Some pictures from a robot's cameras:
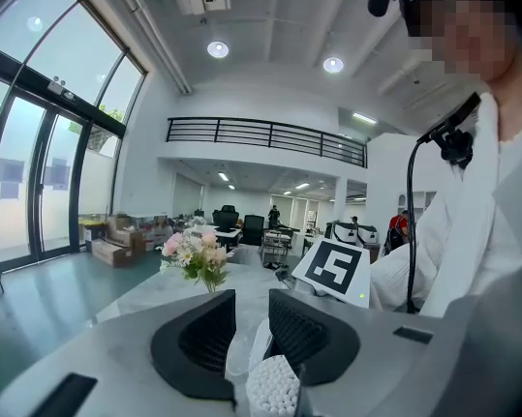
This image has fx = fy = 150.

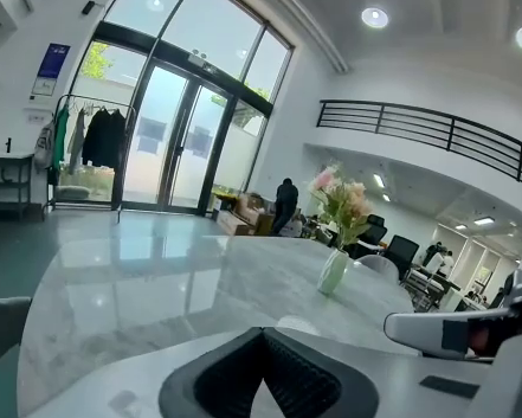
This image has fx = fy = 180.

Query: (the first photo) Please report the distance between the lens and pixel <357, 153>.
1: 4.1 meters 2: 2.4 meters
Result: 1
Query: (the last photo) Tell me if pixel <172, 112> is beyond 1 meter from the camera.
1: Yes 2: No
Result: 1
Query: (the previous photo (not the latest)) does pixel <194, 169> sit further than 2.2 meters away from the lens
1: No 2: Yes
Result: 2
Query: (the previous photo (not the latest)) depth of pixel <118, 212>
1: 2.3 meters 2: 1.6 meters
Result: 1
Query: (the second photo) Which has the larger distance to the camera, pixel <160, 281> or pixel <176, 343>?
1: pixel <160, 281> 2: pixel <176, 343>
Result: 1
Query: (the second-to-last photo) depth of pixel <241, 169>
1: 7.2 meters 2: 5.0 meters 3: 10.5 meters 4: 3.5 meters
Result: 2
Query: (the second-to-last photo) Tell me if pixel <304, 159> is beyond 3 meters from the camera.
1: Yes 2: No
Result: 1
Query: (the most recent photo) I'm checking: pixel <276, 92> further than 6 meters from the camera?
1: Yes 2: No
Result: 2
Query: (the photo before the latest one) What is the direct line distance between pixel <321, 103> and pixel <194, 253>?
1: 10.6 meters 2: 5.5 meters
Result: 2
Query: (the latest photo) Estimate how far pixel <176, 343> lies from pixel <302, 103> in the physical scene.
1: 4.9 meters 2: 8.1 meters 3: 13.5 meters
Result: 1
